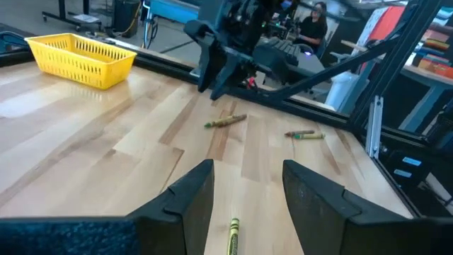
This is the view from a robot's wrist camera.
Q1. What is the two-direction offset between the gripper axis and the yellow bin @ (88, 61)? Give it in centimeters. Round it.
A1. left 25 cm / up 3 cm

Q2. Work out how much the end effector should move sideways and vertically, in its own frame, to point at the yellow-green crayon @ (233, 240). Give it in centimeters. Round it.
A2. left 1 cm / down 12 cm

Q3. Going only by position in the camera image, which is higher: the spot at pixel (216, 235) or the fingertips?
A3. the fingertips

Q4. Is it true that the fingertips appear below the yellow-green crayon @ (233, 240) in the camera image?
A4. no

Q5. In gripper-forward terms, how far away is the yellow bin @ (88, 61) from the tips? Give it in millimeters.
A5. 312 mm

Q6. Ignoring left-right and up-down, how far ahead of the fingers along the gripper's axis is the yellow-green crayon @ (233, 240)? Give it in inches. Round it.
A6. 3 in

